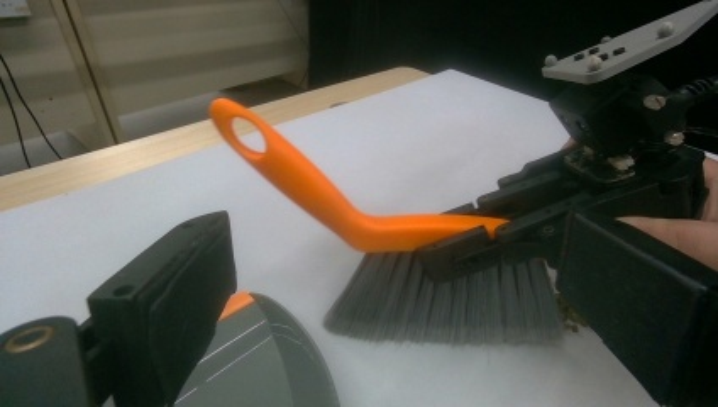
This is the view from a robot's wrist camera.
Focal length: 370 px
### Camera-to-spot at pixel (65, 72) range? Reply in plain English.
The depth is 112.8 cm.

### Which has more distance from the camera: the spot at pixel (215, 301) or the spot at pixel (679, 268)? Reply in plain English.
The spot at pixel (215, 301) sits farther back.

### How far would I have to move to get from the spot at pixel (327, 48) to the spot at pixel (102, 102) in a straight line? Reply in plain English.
approx 86.5 cm

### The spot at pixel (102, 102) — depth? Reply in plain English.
Looks like 124.0 cm.

